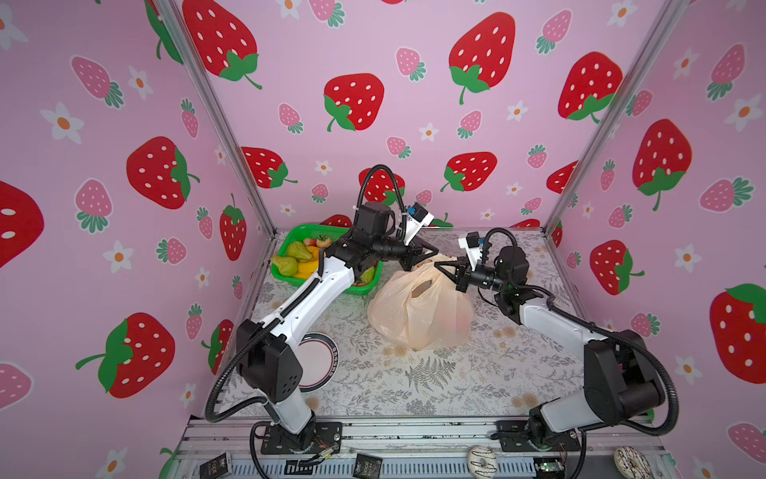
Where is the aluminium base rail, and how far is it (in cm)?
(374, 448), 74.3 cm
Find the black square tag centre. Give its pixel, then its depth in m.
(366, 466), 0.696 m
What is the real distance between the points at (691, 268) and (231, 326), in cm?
128.9
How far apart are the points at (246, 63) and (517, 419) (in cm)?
121.3
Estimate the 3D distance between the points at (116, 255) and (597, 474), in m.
1.179
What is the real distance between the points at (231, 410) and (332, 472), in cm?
40.3
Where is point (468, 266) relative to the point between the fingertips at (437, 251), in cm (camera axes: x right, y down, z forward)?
7.9, 3.7, -0.2
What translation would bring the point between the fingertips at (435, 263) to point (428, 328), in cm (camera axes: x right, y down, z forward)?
-1.8, 18.3, 2.1
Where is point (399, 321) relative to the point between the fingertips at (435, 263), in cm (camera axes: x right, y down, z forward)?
-10.0, 16.6, 2.4
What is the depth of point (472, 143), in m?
0.987
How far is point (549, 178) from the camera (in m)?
1.091
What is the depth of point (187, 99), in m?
0.780
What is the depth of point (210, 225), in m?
0.872
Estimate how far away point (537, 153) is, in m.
1.020
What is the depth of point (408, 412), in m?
0.796
